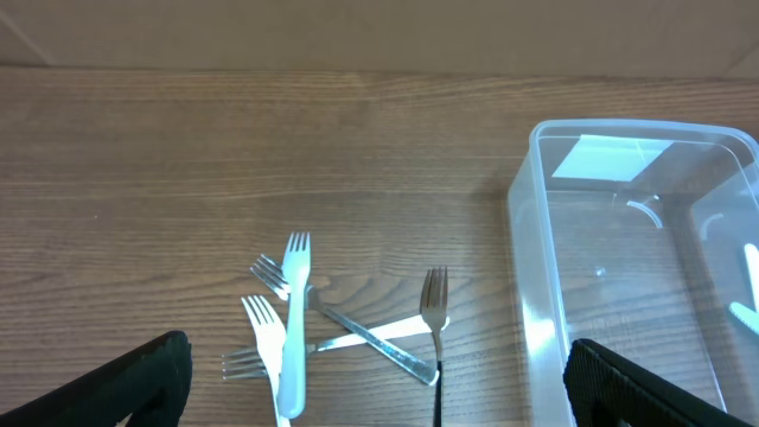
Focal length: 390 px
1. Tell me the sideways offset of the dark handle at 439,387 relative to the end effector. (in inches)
Right by 1.9in.
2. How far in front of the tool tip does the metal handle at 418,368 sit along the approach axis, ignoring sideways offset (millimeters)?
Around 166mm.
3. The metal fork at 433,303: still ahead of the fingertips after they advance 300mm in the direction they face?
Nope.
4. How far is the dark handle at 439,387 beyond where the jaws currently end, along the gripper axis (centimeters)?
Around 15.5cm.
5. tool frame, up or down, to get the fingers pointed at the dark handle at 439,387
Down.
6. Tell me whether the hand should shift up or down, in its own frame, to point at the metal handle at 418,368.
Down.
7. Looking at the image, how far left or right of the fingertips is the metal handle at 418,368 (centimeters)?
Right by 3.2cm.
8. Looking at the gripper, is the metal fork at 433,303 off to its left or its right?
Right.
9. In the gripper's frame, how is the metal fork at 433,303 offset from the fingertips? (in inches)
Right by 1.9in, then down by 6.1in, then forward by 8.3in.
